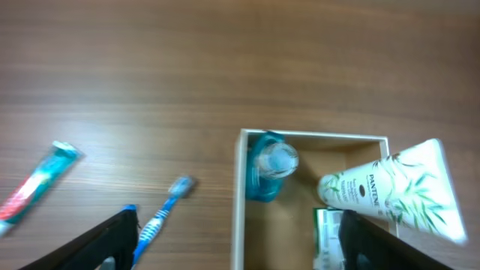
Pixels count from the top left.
From the camera's viewpoint, on which side of the blue bottle @ (272, 157) is the teal toothpaste tube @ (64, 154) located: right or left?

Left

Which horizontal direction in the camera image points from the teal toothpaste tube @ (64, 154) toward the white tube @ (397, 188): right or left?

Right

Pulling a string tight with the blue bottle @ (272, 157) as the anchor and the white tube @ (397, 188) as the far end, which way does it stretch in the image, right or left?

Right

If a depth map placed the teal toothpaste tube @ (64, 154) at the distance where the white tube @ (397, 188) really is, would the mapped distance for the teal toothpaste tube @ (64, 154) be too high or too low?

Too low

